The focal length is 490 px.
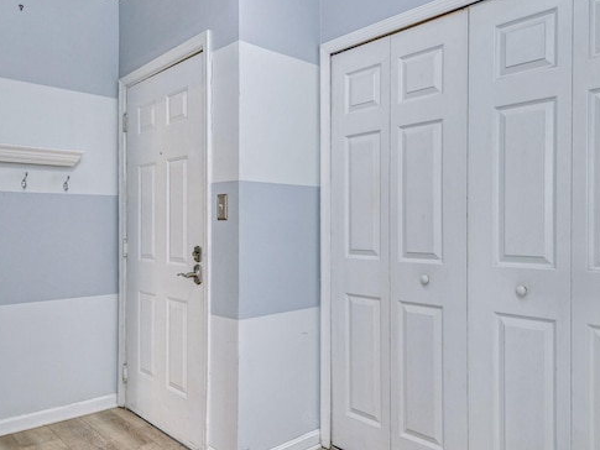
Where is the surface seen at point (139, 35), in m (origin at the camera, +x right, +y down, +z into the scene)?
(-0.93, -1.10, 2.83)

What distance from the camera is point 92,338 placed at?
9.49ft

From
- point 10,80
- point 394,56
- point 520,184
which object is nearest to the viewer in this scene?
point 520,184

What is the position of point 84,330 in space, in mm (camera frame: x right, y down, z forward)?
(-1265, 622, 2866)

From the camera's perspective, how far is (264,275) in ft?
7.34

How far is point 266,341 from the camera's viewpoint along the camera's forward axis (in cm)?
224

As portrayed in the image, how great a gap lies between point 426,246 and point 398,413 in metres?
0.74

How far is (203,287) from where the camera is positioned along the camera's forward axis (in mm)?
2343

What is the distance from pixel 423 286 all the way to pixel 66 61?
233cm

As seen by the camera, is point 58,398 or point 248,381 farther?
point 58,398

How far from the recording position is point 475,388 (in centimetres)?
189

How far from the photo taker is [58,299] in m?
2.76

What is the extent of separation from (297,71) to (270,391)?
1514mm

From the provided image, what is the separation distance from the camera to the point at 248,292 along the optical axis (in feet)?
7.11

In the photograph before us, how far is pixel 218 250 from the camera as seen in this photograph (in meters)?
2.25

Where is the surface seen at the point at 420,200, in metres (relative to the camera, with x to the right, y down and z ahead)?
(0.50, -0.10, 2.06)

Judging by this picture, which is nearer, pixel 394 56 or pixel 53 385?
pixel 394 56

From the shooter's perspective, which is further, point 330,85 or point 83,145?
point 83,145

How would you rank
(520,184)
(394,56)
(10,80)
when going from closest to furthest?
(520,184), (394,56), (10,80)

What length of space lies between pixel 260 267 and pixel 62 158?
135 cm

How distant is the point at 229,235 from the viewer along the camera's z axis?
218cm

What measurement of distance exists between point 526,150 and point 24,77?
253 cm

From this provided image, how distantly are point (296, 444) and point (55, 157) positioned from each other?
1.97m
